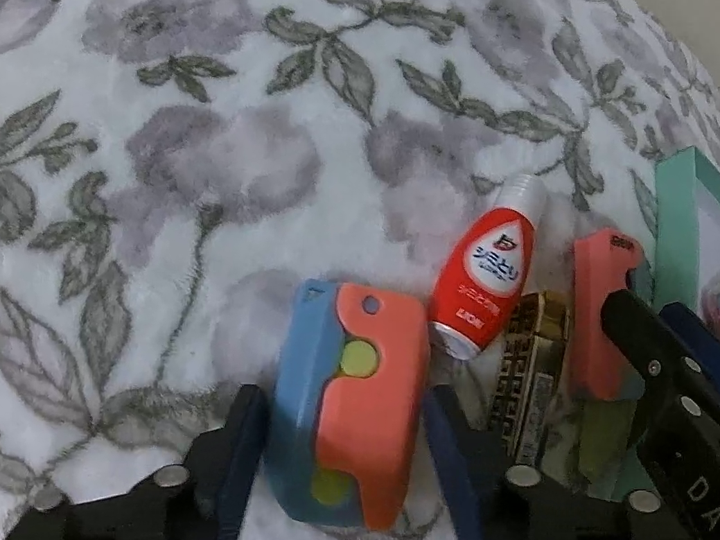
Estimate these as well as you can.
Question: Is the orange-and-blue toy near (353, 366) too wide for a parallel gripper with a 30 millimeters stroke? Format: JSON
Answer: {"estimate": true}

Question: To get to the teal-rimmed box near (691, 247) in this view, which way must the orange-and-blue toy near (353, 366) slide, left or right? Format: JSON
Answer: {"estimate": "right"}

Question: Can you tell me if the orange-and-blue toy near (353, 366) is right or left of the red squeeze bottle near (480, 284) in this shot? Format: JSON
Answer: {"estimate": "left"}

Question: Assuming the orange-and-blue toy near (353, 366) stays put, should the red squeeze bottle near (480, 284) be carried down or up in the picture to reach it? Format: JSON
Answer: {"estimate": "down"}

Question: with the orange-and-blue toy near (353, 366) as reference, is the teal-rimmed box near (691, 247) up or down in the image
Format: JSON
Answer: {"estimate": "up"}

